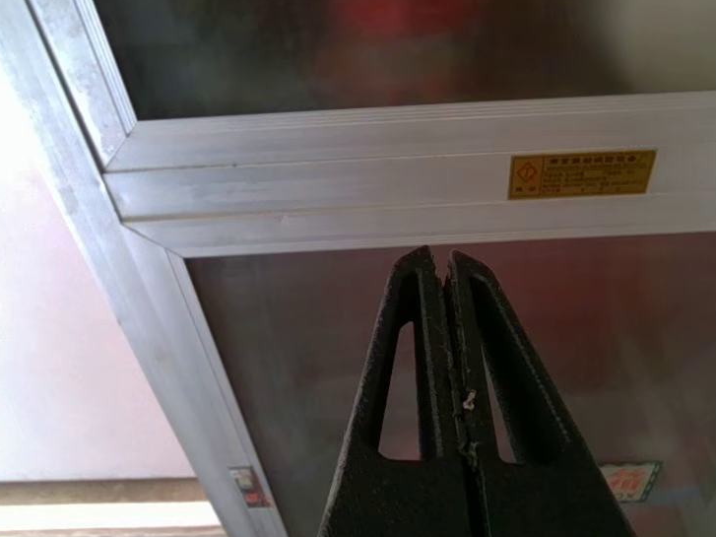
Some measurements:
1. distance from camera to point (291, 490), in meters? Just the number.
0.712
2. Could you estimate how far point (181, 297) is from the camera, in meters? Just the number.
0.504
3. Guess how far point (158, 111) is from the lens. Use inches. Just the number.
15.7
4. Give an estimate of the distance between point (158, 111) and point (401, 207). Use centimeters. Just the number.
16.6
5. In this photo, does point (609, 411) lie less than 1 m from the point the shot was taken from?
Yes
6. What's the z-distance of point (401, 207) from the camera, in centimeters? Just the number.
43.6
